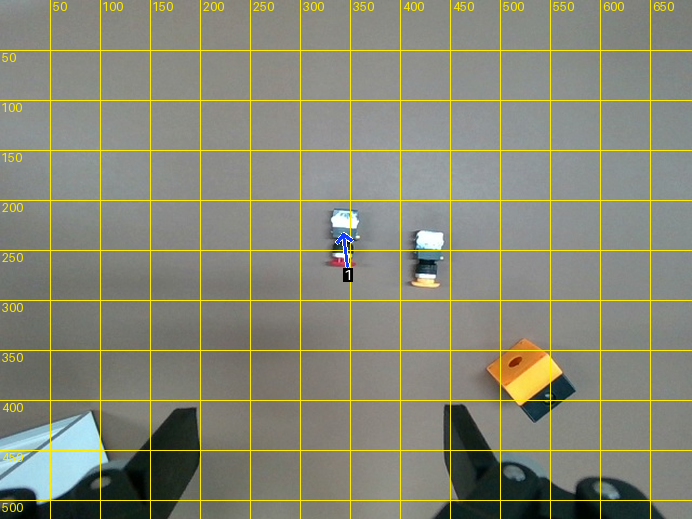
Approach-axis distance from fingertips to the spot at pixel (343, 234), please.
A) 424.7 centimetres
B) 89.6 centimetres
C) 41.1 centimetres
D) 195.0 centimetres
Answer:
C) 41.1 centimetres
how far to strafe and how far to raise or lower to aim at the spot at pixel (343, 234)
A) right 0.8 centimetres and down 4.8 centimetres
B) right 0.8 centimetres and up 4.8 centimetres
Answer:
B) right 0.8 centimetres and up 4.8 centimetres
